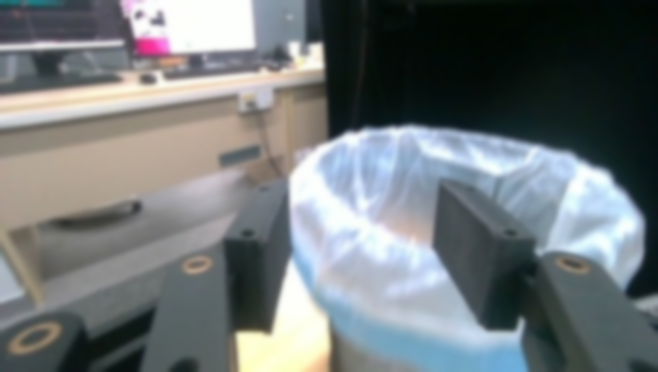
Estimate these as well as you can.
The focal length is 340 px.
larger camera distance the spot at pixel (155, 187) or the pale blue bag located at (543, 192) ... spot at pixel (155, 187)
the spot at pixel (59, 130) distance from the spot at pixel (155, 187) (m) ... 0.39
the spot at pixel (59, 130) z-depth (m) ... 1.13
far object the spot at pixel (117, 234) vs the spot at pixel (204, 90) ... spot at pixel (117, 234)
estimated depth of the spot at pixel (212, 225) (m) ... 1.74
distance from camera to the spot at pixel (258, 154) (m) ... 1.67
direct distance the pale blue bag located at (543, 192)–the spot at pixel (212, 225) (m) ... 1.67
